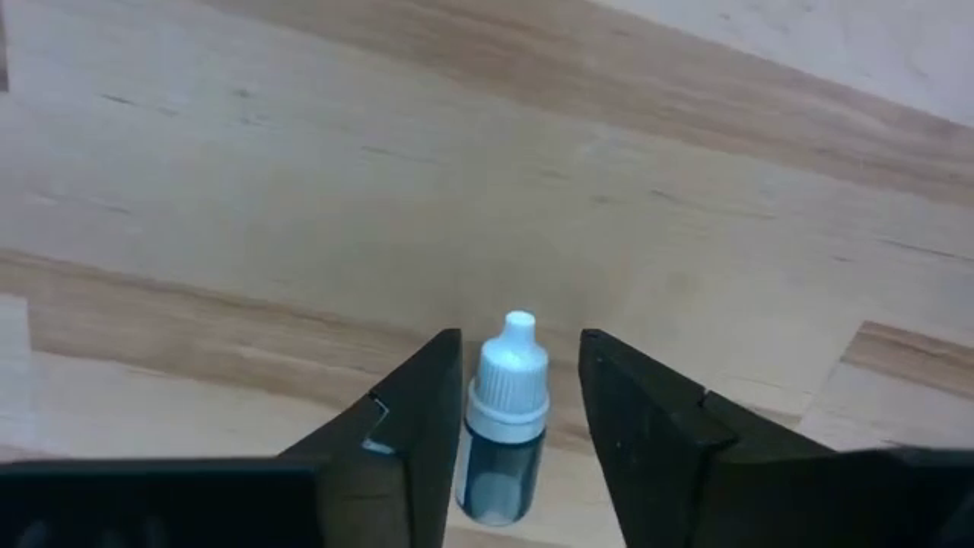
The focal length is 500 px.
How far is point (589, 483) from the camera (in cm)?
13.3
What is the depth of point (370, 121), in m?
0.10
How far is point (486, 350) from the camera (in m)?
0.10
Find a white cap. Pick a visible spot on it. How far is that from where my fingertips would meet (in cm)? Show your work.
Where the fingertips would meet: at (532, 357), depth ≈ 10.9 cm
White cap: at (509, 385), depth ≈ 10.1 cm
Forward = object depth − fingertip depth = 10.1 − 10.9 = -0.8 cm
Right of the fingertips ≈ -0.6 cm
Down from the fingertips ≈ 0.4 cm
Straight-line distance = √(forward² + right² + down²) = √((-0.8)² + (-0.6)² + 0.4²) = 1.1 cm
